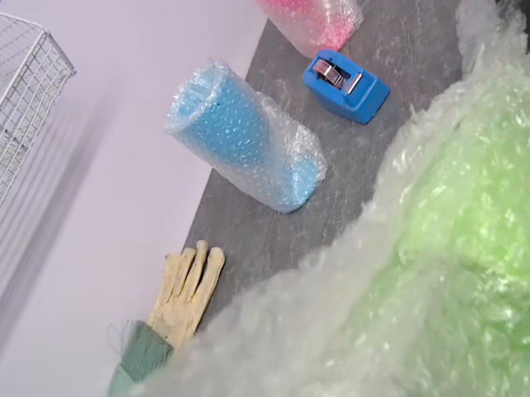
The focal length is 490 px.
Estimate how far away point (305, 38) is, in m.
0.69
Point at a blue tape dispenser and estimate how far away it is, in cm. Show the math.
Location: (352, 94)
Edges: (329, 110), (358, 65)
Apparent size = √((358 - 329)² + (110 - 65)²) = 54 px
Physical size ≈ 6.0 cm
Distance from the camera = focal length × physical size / apparent size = 490 × 6.0 / 54 = 54.4 cm
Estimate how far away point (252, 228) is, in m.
0.65
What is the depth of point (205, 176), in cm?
84.8
